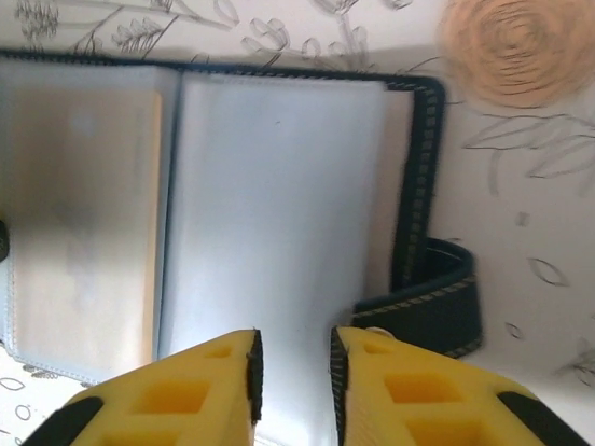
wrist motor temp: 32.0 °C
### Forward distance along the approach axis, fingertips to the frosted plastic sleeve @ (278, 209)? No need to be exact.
Approximately 26 millimeters.

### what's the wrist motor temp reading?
Wrist motor temp reads 32.0 °C.

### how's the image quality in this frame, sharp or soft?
It's a bit soft and hazy, with uneven lighting and a shadow across the left side.

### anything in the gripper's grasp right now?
No, the fingers are apart with nothing gripped between them.

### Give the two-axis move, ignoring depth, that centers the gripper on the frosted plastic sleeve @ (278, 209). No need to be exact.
Correction is 4 millimeters left and 21 millimeters up.

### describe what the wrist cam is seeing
An open dark wallet-like holder with light stitching and translucent sleeves lies on a white surface with a line-drawn floral pattern, with two yellow gripper fingers at the bottom of the frame.

